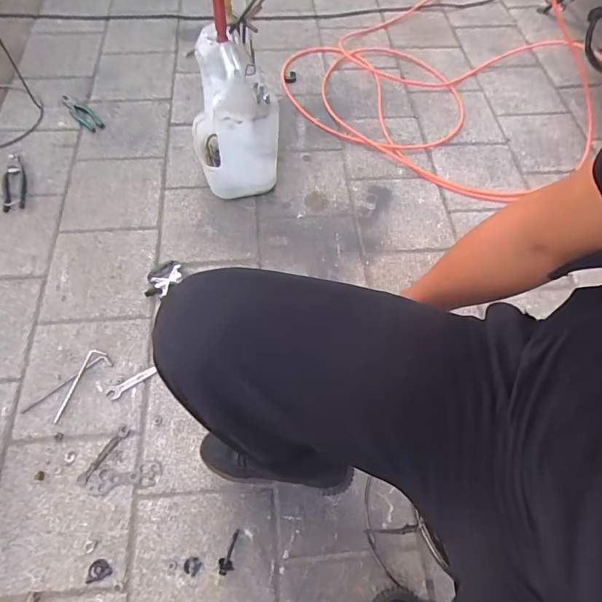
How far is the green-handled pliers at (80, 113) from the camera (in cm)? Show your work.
Edge pixels: (64, 94), (101, 129)
Actual span across the line of sight ≈ 14.9 cm
Span in pixels = sqrt((101 - 64)^2 + (129 - 94)^2) = 51 px
Focal length ≈ 420 px
Depth = focal length * actual span / span in pixels = 420 * 14.9 / 51 = 122.7 cm
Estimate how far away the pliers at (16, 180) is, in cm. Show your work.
Edge pixels: (10, 154), (10, 209)
Actual span across the line of sight ≈ 14.4 cm
Span in pixels = 209 - 154 = 55 px
Depth = focal length * actual span / span in pixels = 420 * 14.4 / 55 = 110.0 cm
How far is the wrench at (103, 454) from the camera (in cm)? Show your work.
Edge pixels: (128, 427), (79, 483)
Actual span across the line of sight ≈ 14.1 cm
Span in pixels = sqrt((128 - 79)^2 + (483 - 427)^2) = 74 px
Depth = focal length * actual span / span in pixels = 420 * 14.1 / 74 = 80.0 cm
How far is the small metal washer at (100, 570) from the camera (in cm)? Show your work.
Edge pixels: (87, 572), (112, 571)
Actual span across the line of sight ≈ 4.2 cm
Span in pixels = sqrt((112 - 87)^2 + (572 - 571)^2) = 25 px
Depth = focal length * actual span / span in pixels = 420 * 4.2 / 25 = 70.6 cm
